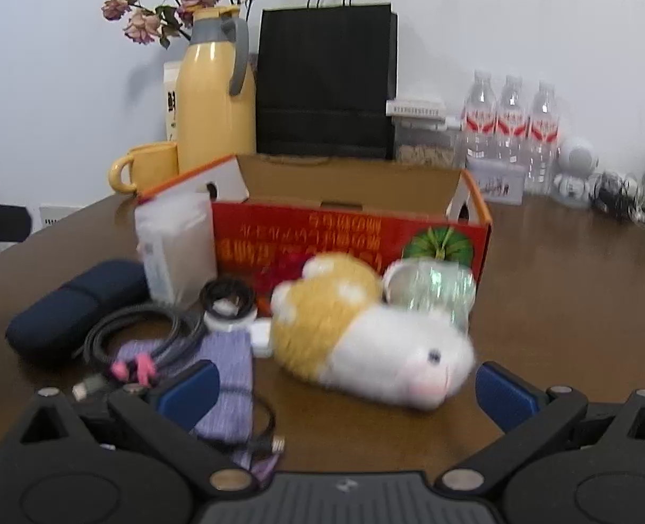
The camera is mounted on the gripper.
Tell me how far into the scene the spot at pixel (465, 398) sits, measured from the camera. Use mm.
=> 220 mm
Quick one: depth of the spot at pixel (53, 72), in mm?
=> 940 mm
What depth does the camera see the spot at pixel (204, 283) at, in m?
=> 0.327 m
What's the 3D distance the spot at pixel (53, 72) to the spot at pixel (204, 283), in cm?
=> 116.9 cm
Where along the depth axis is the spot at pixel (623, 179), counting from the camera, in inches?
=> 22.9 in
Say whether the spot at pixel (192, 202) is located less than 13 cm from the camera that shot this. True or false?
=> false
